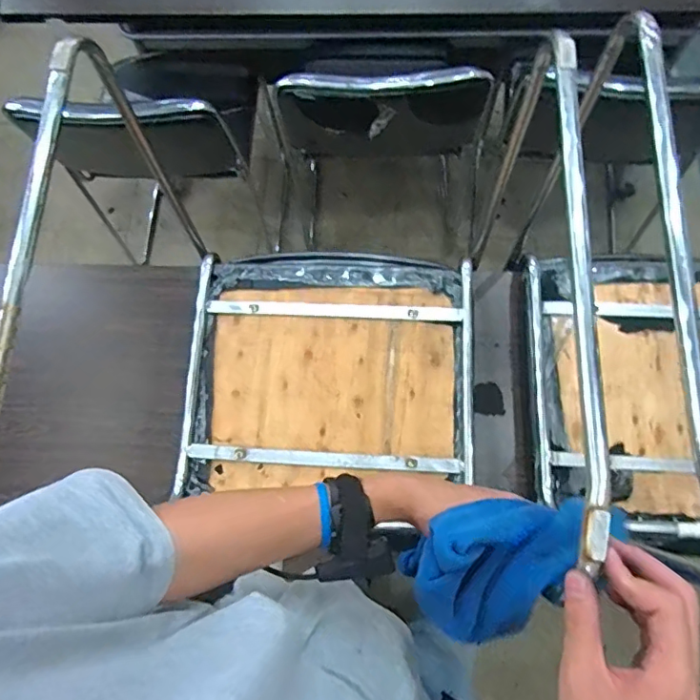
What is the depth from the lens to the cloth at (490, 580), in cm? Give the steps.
Edge pixels: (397, 560), (578, 558)
Physical span across the line of sight ≈ 14.1 cm
Apparent span = √((578 − 397)² + (560 − 558)²) = 181 px
Focal length ≈ 530 px
Depth = focal length × physical span / apparent span = 530 × 14.1 / 181 = 41.3 cm
